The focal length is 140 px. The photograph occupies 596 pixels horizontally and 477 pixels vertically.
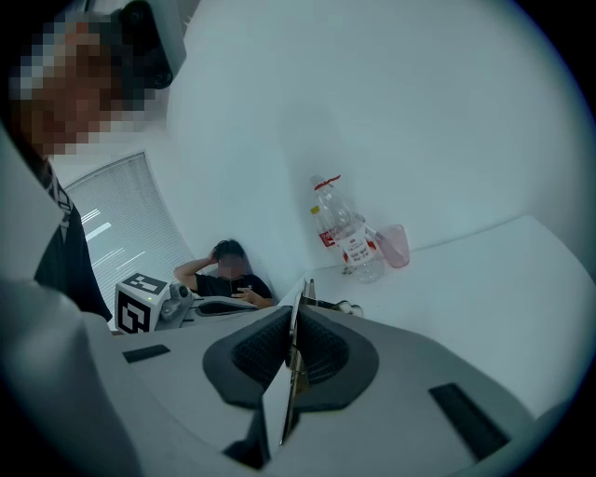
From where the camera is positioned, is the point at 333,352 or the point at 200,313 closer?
the point at 333,352

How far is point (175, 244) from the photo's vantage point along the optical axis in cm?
104.6

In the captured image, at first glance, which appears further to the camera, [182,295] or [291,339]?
[182,295]

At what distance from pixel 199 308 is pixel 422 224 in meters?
0.505

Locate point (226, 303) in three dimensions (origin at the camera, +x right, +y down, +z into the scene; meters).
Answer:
(-0.109, 0.104, 0.193)

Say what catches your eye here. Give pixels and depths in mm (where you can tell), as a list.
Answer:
- pink cup [395,243]: 309 mm
- clip [298,360]

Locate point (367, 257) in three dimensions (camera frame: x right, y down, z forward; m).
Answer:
(0.177, 0.054, 0.332)

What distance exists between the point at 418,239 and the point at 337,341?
401 millimetres

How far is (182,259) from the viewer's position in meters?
1.080

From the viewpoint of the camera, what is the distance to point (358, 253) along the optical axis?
0.333 m

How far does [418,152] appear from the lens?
0.239 metres

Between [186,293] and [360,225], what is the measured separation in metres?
0.373

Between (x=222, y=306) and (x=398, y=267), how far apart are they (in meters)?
0.404

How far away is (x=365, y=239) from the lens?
32.4 cm

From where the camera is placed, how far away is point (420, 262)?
283mm

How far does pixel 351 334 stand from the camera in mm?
60

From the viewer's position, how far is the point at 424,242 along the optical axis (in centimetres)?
30.6

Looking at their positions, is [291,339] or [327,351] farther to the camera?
[291,339]
